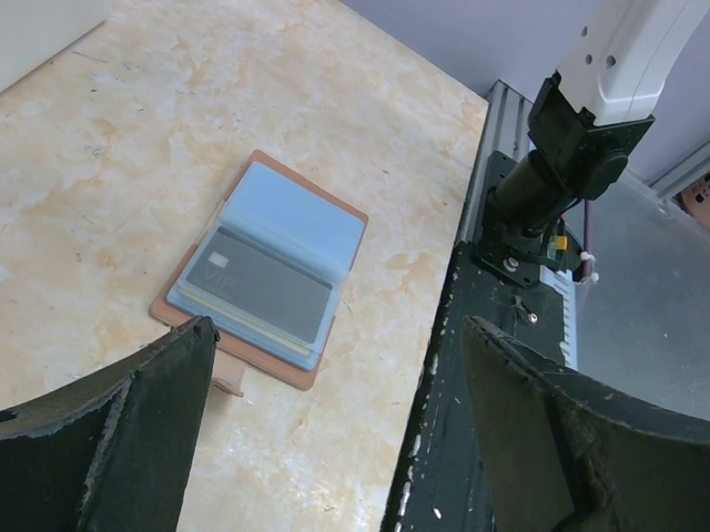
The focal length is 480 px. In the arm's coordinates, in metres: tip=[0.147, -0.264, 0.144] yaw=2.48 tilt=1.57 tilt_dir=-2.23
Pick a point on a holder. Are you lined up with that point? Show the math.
Holder: pixel (302, 216)
Going straight down, the gripper lands at: (237, 460)
Gap right in the image: about 0.020 m
Gap up in the image: about 0.169 m
Image right, in the arm's axes = (cos(yaw), sin(yaw)) = (cos(2.48), sin(2.48)) = (-0.789, 0.614)
Image up, in the arm's axes = (-sin(yaw), cos(yaw)) = (-0.614, -0.789)
Move = gap right * image right + gap up * image up = 0.020 * (-0.789, 0.614) + 0.169 * (-0.614, -0.789) = (-0.120, -0.121) m
Target = tip + move = (0.147, -0.264) + (-0.120, -0.121) = (0.027, -0.385) m
Distance to move = sqrt((-0.120)^2 + (-0.121)^2) = 0.170 m
Lined up (within 0.02 m)? 0.170 >= 0.02, so no
